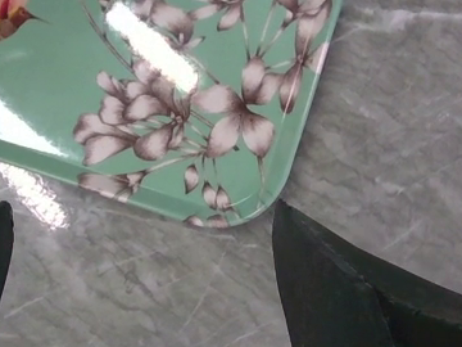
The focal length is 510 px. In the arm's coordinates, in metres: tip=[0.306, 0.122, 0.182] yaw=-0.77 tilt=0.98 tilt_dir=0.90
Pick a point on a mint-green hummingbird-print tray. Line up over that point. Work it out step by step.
Mint-green hummingbird-print tray: pixel (66, 14)
Where the gripper would land: (189, 210)
Error right in the image: about -0.081 m
Error up in the image: about 0.128 m
Image right, in the arm's axes = (cos(yaw), sin(yaw)) = (cos(-0.77), sin(-0.77)) = (0.718, -0.696)
Image up, in the arm's axes = (-sin(yaw), cos(yaw)) = (0.696, 0.718)
Move = error right * image right + error up * image up = -0.081 * (0.718, -0.696) + 0.128 * (0.696, 0.718) = (0.031, 0.148) m
Goal = tip + move = (0.306, 0.122) + (0.031, 0.148) = (0.337, 0.270) m
Distance to move = sqrt(0.031^2 + 0.148^2) = 0.151 m
Lined up before the move (within 0.02 m)? 0.151 >= 0.02, so no
